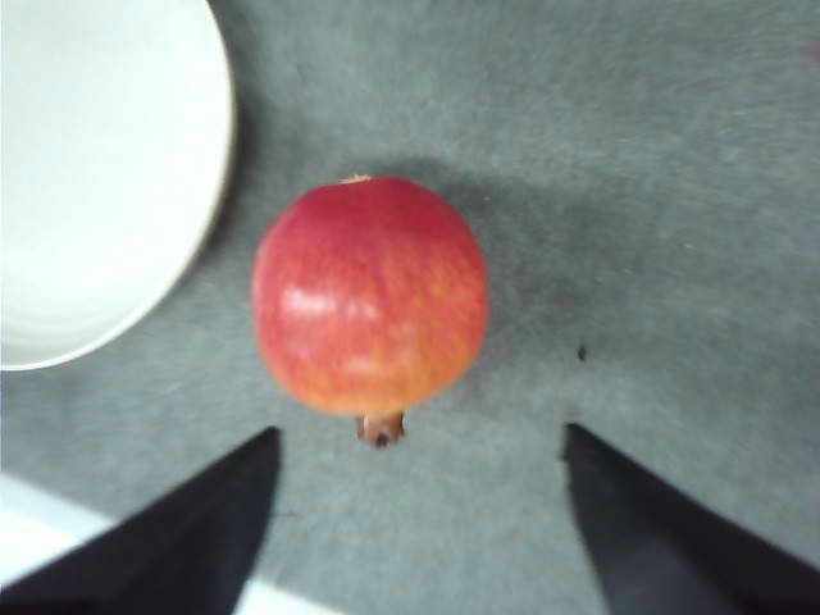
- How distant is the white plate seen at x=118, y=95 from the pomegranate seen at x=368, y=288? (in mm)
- It comes to 186 mm.
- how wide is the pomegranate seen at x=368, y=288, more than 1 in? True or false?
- True
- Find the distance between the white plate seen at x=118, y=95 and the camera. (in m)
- I'd say 0.264 m.
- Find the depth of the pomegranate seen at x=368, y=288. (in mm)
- About 158 mm from the camera.
